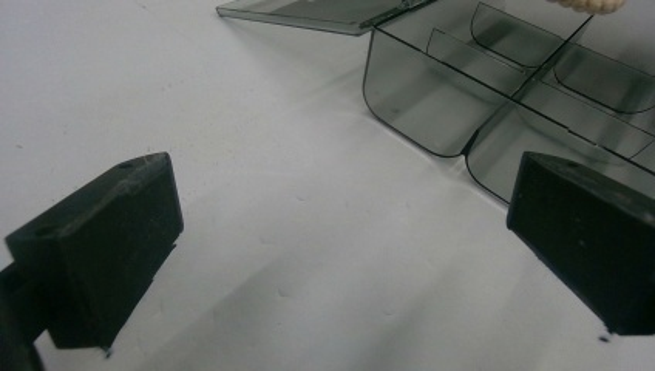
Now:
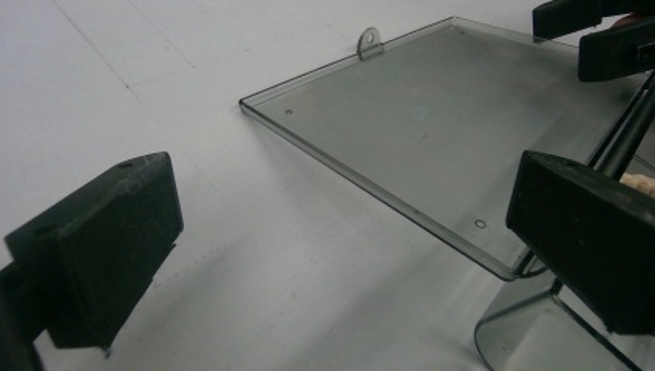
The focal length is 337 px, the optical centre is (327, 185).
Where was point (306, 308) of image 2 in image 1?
[261, 96]
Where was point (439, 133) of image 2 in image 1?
hidden
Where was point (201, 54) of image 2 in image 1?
out of view
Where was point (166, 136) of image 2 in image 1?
[171, 28]
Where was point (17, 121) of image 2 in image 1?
[83, 25]
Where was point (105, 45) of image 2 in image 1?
out of view
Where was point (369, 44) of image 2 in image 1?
out of view
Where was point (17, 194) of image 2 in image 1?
[89, 54]
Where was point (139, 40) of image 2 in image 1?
out of view
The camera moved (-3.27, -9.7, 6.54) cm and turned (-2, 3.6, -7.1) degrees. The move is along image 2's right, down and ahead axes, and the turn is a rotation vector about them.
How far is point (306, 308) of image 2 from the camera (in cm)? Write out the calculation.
Same point in image 1: (261, 96)
Lens distortion: small
Corrected for the turn = (261, 96) rotated by (2, -3.6, 7.1) degrees = (251, 73)
Parallax in y = 73 - 308 = -235 px
Pixels from centre = 73 - 185 = -112 px
Depth = (focal length * move down - pixels from centre * move ahead) / parallax = (337 * (-9.7) - (-112) * 6.54) / (-235) = (-3268.9 - (-732.48)) / (-235) = -2536.42 / (-235) = 10.8 cm
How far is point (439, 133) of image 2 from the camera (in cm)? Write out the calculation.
Same point in image 1: hidden, so can't triangulate
Estimated depth ≈ 17.2 cm
